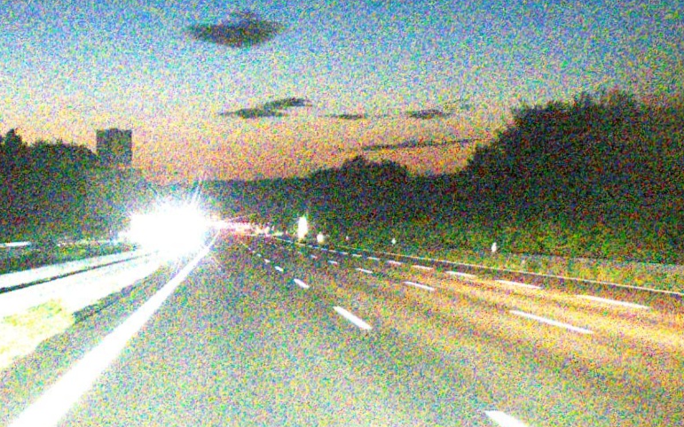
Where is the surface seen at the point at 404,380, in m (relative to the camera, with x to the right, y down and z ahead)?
(0.66, 1.69, 15.19)

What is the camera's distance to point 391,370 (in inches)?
645

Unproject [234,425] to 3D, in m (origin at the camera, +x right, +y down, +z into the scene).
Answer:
(-0.86, 1.62, 11.45)

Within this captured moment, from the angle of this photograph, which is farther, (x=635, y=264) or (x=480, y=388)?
(x=635, y=264)

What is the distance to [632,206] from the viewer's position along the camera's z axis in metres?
65.1

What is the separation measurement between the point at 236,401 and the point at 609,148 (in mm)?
55722

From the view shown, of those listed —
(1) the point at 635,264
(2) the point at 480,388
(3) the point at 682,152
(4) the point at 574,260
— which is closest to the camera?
(2) the point at 480,388

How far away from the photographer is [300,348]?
62.8ft

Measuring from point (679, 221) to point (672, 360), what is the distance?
46.5m

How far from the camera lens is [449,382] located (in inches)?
598

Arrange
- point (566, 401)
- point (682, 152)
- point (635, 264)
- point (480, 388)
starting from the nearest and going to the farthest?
point (566, 401) → point (480, 388) → point (635, 264) → point (682, 152)

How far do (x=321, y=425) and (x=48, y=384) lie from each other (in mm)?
3795

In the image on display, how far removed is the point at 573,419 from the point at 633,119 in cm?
5583

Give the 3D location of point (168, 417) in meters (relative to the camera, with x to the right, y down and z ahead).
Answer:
(-1.45, 1.62, 11.83)

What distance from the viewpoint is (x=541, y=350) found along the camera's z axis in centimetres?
1972

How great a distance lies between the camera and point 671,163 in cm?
6534

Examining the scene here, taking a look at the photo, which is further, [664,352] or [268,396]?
[664,352]

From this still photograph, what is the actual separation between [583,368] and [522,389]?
256 cm

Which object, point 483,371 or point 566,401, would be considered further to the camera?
point 483,371

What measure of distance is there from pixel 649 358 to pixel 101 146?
132ft

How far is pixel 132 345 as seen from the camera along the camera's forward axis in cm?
1947

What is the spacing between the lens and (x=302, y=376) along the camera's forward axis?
51.1 ft

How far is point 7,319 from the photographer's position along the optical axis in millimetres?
18552
